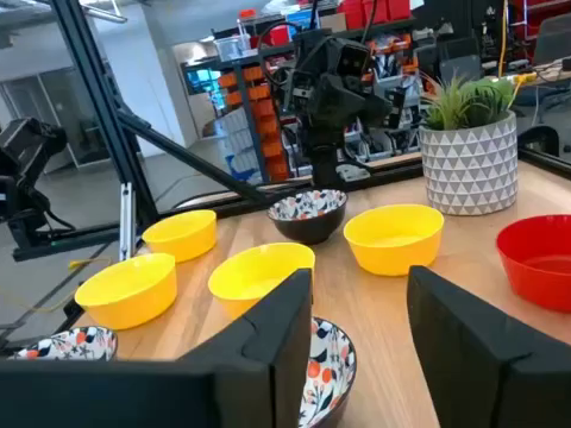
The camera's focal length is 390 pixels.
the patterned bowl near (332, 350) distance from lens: 0.288 m.
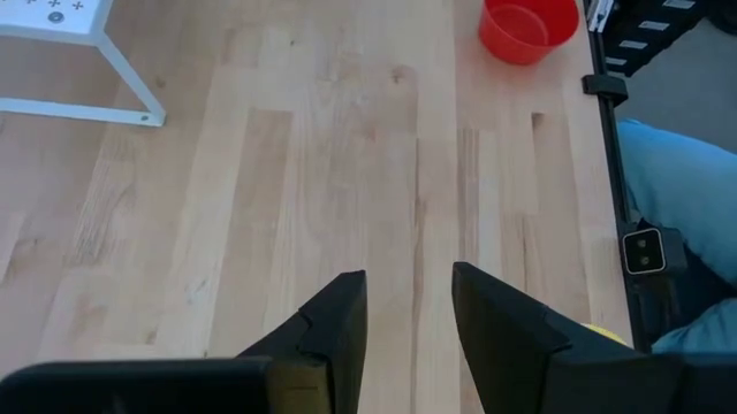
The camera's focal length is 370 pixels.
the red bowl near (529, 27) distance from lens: 0.487 m.
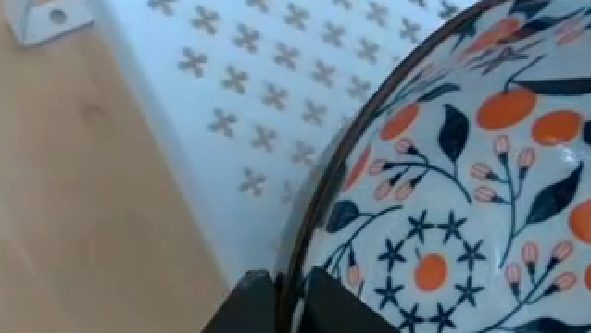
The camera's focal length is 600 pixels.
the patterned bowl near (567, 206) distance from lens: 0.152 m.
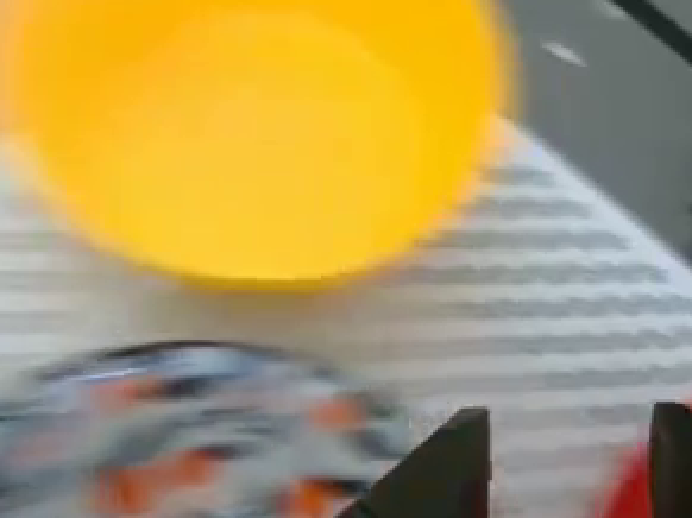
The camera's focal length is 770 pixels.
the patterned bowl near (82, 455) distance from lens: 0.174 m.
